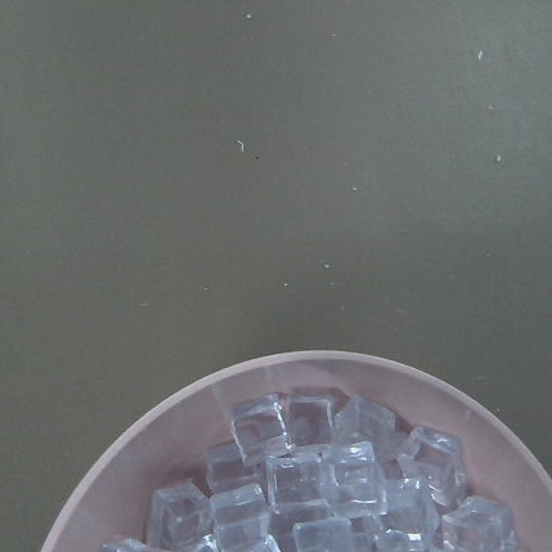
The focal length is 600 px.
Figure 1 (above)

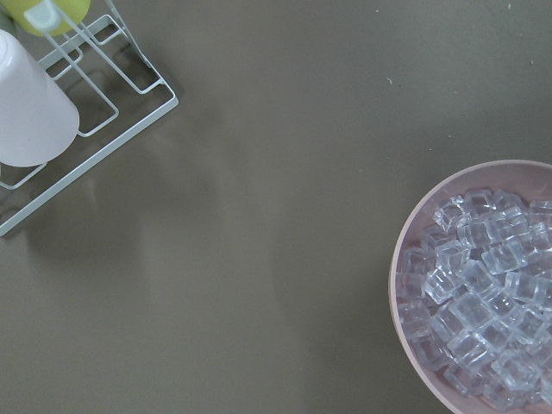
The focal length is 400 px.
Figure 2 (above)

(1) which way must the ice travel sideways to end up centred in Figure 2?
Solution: Left
